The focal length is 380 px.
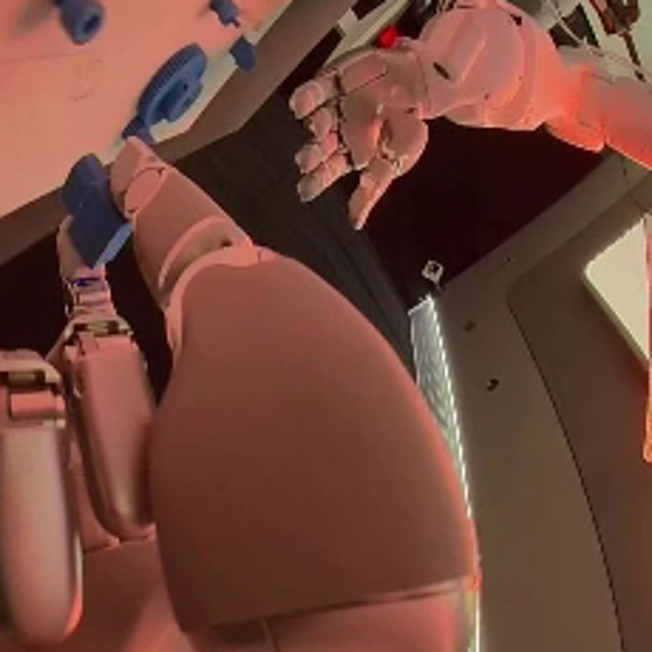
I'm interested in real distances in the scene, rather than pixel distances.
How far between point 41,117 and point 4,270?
0.167 m

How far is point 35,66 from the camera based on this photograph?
103mm

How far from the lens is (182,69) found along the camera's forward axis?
214mm

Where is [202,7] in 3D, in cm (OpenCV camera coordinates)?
(-6.1, -15.4, 19.1)

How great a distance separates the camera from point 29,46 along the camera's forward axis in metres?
0.080

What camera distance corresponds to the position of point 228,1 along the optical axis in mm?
196

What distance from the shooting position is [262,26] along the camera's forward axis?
0.320 meters

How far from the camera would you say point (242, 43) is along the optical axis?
0.960 feet

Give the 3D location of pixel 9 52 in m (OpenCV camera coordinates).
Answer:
(-0.086, -0.067, 0.073)

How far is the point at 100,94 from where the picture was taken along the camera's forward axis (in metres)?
0.167

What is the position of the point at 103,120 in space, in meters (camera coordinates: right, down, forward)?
(-0.131, -0.105, 0.195)

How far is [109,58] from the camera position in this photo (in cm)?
14.7

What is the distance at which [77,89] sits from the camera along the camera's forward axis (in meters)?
0.143
